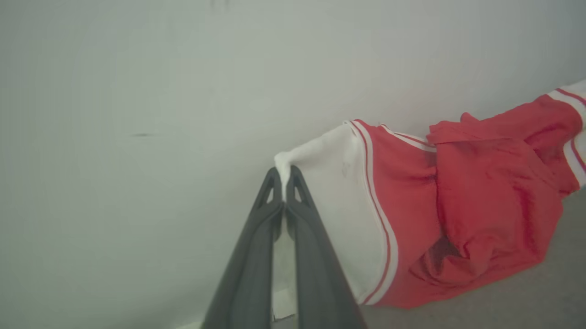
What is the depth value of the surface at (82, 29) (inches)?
7.1 inches from the camera.
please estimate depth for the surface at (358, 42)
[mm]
225 millimetres.
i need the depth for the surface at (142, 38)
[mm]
191 millimetres or so.
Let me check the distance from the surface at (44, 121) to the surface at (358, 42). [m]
Approximately 0.302 metres.
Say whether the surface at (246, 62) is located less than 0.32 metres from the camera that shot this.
yes
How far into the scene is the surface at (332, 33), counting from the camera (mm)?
I'd estimate 217 millimetres.
